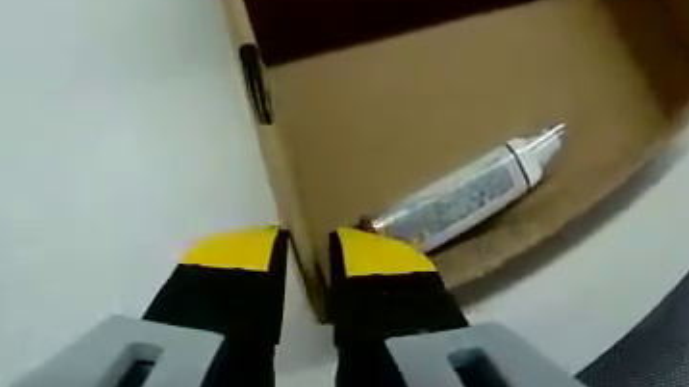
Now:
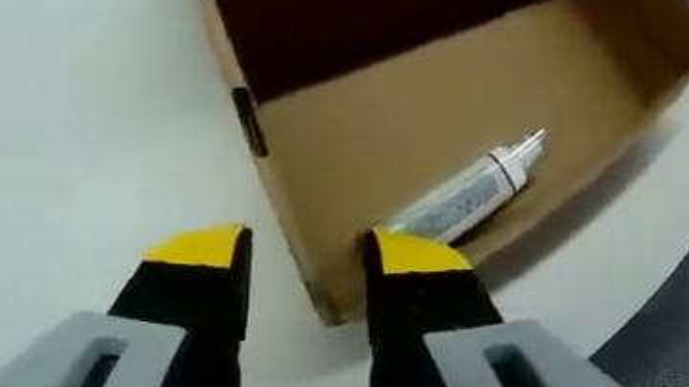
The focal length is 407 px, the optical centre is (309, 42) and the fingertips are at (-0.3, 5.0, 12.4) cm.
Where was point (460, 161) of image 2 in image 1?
[477, 148]
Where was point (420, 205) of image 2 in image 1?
[431, 191]
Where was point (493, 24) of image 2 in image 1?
[519, 9]
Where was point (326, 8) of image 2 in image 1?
out of view
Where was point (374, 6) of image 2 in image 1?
out of view
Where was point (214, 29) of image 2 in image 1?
out of view
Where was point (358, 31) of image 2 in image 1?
out of view
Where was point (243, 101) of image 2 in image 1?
[250, 59]
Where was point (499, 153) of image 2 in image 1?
[516, 144]
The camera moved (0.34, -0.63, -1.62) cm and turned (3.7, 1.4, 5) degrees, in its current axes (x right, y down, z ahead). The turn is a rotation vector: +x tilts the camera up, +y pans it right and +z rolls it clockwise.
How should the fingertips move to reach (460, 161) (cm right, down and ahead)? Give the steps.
Match in image 1: (477, 148)
Lens distortion: too large to triangulate
Depth ≈ 21.8 cm
Right of the camera ≈ 8.8 cm
Down from the camera ≈ 6.9 cm
Offset = (right, down, depth) - fingertips = (8.8, 6.9, 21.8) - (-0.3, 5.0, 12.4) = (9.1, 1.9, 9.4) cm
If I closed now, would that point be between the fingertips? no
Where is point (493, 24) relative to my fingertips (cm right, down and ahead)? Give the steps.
Match in image 1: (519, 9)
Lens distortion: too large to triangulate
Depth ≈ 27.7 cm
Right of the camera ≈ 13.5 cm
Down from the camera ≈ -1.4 cm
Offset = (right, down, depth) - fingertips = (13.5, -1.4, 27.7) - (-0.3, 5.0, 12.4) = (13.8, -6.4, 15.3) cm
If I closed now, would that point be between the fingertips? no
